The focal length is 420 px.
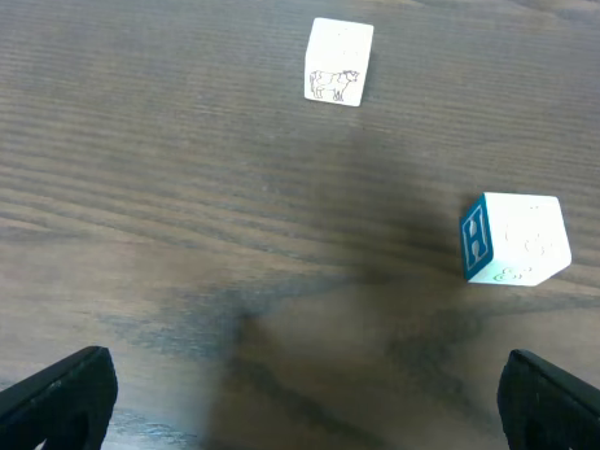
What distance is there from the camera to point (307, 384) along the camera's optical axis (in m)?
0.171

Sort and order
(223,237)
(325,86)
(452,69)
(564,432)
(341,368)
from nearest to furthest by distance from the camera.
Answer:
(564,432)
(341,368)
(223,237)
(325,86)
(452,69)

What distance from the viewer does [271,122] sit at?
0.222 m

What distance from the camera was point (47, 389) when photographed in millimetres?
73

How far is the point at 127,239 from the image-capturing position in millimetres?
194

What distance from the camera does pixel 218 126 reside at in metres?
0.221

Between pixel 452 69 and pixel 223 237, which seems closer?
pixel 223 237

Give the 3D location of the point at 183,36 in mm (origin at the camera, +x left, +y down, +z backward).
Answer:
(69, -111, -246)

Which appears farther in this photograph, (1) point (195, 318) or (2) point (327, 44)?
(2) point (327, 44)

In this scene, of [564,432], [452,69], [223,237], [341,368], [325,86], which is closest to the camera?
[564,432]

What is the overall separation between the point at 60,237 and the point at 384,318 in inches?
5.96

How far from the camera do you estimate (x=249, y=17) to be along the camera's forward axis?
0.833ft

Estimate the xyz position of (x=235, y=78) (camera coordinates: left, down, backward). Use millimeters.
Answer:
(36, -82, -234)

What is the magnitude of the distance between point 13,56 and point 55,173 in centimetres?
8.8

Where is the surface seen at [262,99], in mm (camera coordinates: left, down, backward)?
(20, -68, -228)

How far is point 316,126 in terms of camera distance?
0.727 ft

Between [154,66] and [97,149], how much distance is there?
2.36 inches

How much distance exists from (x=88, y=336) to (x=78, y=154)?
0.093 m

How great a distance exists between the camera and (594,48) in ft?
0.827

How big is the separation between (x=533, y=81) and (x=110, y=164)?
237mm

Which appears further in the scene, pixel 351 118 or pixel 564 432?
pixel 351 118

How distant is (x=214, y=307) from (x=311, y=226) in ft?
0.188

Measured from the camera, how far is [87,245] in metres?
0.193
